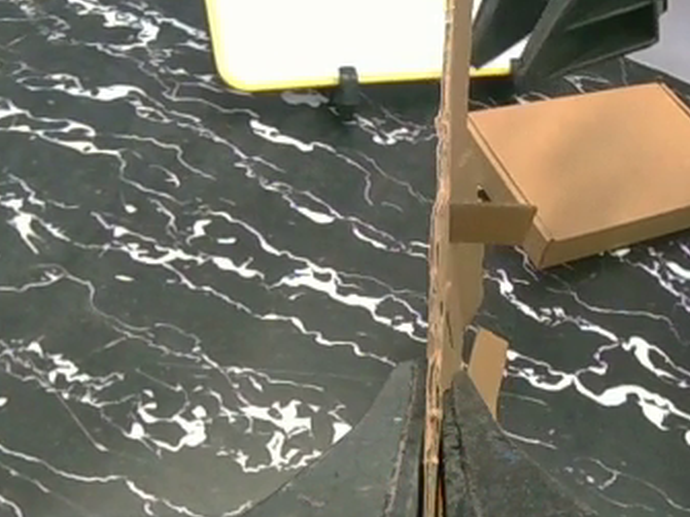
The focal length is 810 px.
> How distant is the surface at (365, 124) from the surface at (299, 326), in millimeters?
203
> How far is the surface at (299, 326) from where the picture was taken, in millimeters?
507
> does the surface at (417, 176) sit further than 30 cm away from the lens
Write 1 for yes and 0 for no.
1
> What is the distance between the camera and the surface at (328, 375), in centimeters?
48.4
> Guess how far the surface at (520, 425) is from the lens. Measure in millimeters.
473
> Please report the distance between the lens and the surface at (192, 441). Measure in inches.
17.7
